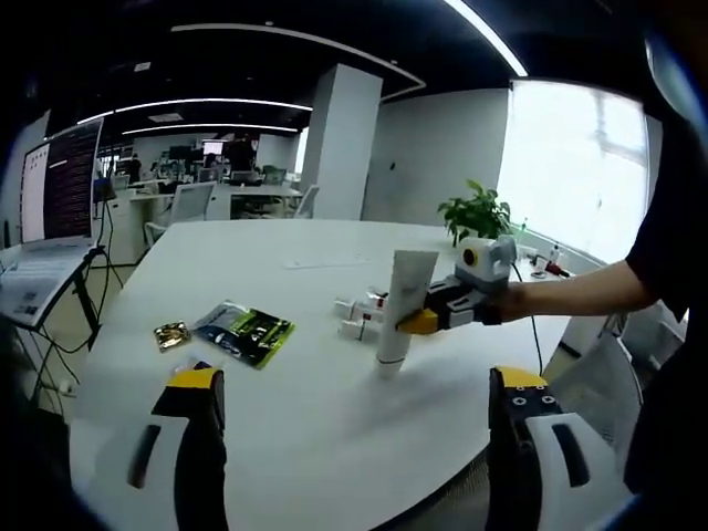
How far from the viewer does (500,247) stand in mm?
268

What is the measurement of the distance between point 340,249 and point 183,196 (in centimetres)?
132.7

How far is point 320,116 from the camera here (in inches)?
108.21

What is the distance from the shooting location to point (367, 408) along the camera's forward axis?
256mm

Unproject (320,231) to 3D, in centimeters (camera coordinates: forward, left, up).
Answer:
(100.7, 16.8, 14.9)

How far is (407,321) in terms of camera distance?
27.4cm

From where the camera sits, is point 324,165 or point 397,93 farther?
point 397,93

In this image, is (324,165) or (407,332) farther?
(324,165)

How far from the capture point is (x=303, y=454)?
0.182 m

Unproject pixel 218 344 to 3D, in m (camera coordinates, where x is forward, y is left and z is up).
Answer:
(0.299, 0.215, -0.121)

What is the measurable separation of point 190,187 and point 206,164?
350.3cm

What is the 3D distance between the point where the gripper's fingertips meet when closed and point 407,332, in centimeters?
16.4

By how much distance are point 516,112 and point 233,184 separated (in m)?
3.754

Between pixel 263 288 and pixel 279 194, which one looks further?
pixel 279 194

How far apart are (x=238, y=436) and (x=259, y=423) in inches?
1.26

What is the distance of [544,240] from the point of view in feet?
5.926

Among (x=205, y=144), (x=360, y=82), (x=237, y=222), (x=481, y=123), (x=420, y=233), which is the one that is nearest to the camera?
(x=237, y=222)

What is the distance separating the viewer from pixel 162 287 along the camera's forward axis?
0.395 meters

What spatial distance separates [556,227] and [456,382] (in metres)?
2.368

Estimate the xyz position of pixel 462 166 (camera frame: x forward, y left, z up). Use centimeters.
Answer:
(257.7, -132.1, 126.0)

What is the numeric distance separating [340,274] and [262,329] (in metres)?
0.295

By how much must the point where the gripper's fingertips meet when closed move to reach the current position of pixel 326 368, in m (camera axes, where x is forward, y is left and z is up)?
(0.187, 0.043, -0.097)

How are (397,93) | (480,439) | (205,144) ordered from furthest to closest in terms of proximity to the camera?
(205,144), (397,93), (480,439)

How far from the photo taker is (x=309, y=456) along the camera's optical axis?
181 mm

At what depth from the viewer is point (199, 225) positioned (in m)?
0.863

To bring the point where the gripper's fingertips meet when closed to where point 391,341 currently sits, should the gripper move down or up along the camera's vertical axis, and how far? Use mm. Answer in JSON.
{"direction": "down", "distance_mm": 47}

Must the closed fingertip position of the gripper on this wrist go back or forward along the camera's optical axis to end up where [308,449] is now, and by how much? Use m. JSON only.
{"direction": "forward", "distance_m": 0.064}
